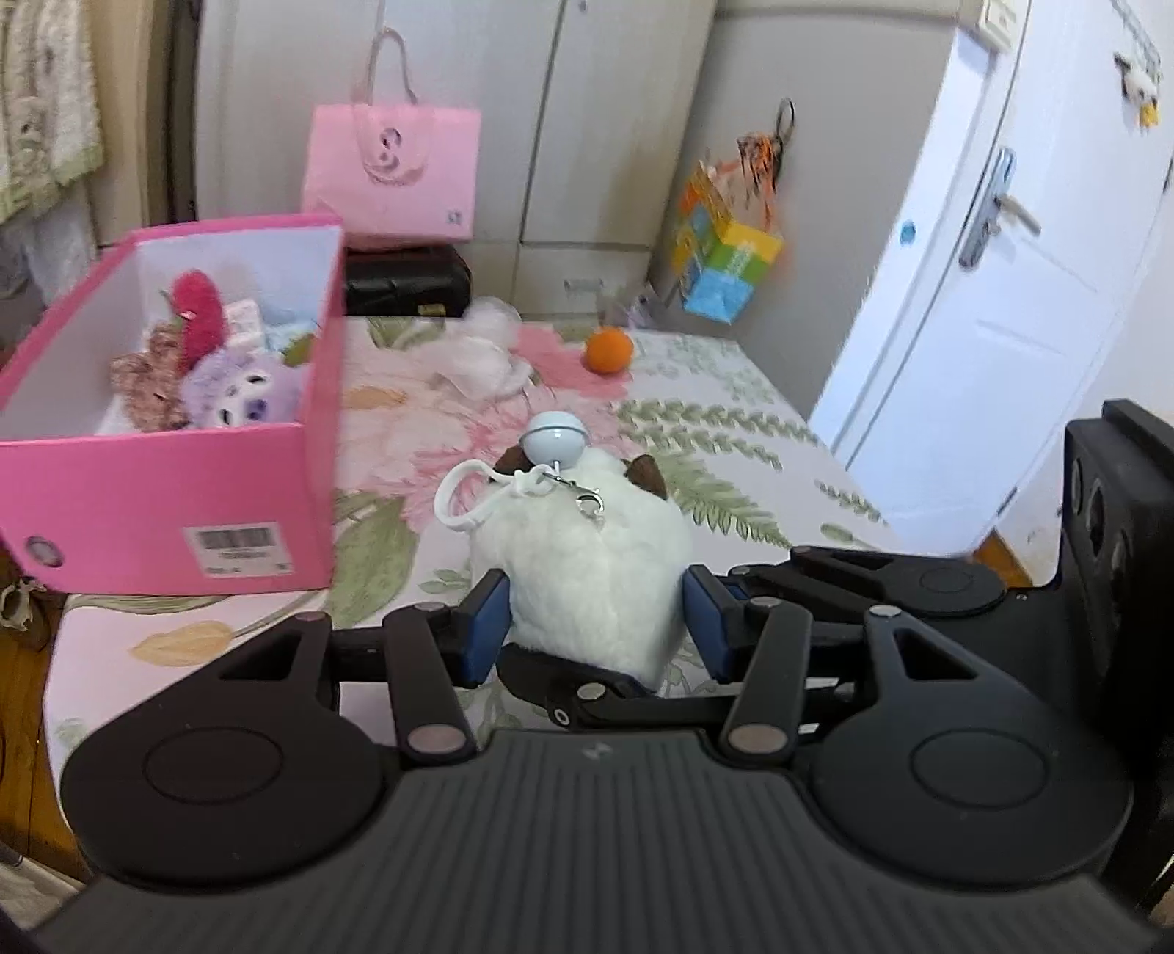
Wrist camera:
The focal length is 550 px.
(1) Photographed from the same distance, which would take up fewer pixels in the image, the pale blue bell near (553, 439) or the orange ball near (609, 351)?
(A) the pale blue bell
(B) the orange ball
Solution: (A) the pale blue bell
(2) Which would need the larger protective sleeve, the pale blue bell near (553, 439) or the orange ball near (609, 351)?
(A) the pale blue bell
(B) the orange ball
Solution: (B) the orange ball
